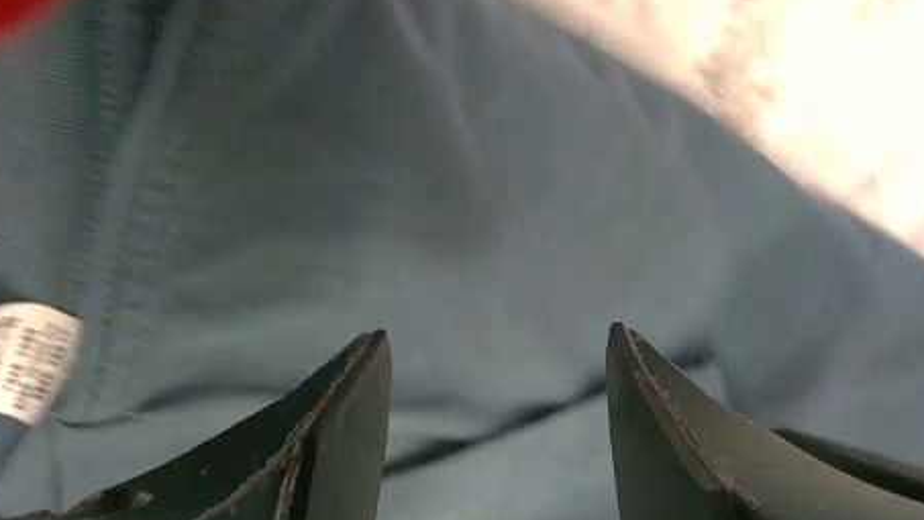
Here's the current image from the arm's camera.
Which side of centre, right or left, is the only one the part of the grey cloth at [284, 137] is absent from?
Right.
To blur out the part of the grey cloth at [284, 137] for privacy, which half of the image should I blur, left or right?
Left.
